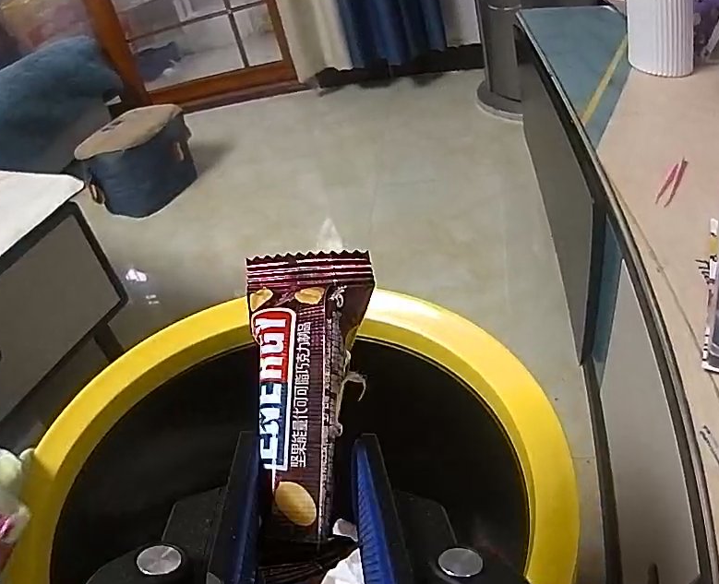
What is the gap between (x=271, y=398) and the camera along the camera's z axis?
0.378 feet

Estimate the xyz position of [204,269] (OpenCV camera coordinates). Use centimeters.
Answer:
(-36.0, -5.3, 128.6)

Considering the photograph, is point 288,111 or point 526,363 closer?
point 526,363

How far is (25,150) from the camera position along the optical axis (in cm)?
159.5

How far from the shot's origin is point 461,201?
1298 millimetres

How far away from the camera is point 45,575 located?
218 mm

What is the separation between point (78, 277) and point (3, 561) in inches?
33.15

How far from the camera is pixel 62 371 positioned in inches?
35.62

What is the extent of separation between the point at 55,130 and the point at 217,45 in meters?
0.79

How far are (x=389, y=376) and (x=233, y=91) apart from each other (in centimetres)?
210.9

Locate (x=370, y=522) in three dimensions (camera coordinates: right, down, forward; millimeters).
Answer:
(2, 40, 93)

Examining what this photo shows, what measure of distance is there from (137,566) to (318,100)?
2.01 m

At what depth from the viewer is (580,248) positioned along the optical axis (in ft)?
2.13

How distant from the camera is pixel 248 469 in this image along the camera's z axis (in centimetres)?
10.2

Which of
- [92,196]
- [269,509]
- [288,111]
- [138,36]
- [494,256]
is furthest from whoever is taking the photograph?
[138,36]

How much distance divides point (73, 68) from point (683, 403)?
7.335ft

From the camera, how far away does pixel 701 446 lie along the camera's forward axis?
280 mm

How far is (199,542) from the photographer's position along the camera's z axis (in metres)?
0.08

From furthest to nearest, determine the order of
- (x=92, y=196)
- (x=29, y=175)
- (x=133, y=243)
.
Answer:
(x=92, y=196) > (x=133, y=243) > (x=29, y=175)

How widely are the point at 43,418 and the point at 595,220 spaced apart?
0.91 m

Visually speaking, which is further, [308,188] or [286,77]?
[286,77]

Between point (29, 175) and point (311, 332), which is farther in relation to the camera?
point (29, 175)

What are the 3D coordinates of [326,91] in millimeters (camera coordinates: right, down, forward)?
(-112, -735, 1988)
